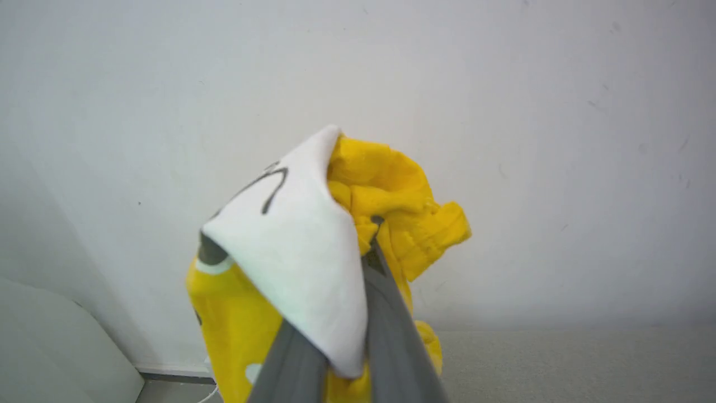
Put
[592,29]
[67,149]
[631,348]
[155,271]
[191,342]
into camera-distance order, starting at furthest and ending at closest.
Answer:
[191,342] → [155,271] → [67,149] → [631,348] → [592,29]

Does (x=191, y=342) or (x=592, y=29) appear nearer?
(x=592, y=29)

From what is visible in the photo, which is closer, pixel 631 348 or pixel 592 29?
pixel 592 29

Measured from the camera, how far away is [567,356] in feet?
1.238

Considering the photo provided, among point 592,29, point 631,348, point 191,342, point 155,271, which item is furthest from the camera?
point 191,342

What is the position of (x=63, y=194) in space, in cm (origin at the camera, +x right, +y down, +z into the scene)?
(-62.4, 0.0, 56.8)

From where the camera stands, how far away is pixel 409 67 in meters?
0.374

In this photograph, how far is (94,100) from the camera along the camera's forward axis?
463 millimetres

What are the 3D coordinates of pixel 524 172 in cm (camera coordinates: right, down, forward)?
(25.3, -3.3, 41.0)

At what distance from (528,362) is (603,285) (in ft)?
0.784

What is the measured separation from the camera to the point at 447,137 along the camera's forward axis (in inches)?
15.95

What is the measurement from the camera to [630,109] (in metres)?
0.351

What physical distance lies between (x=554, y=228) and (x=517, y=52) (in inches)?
11.00

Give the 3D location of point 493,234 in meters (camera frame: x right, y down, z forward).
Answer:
(0.232, 0.067, 0.464)

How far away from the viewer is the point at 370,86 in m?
0.391

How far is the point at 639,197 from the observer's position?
1.307 feet

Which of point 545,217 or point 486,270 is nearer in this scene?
point 545,217

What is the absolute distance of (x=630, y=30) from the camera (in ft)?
1.032

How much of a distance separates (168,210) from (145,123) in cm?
17.2

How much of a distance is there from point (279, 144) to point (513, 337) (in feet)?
1.556

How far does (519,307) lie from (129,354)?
3.523 ft

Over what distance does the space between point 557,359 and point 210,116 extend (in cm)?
63.1

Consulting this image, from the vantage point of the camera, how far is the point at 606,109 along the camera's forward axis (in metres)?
0.356
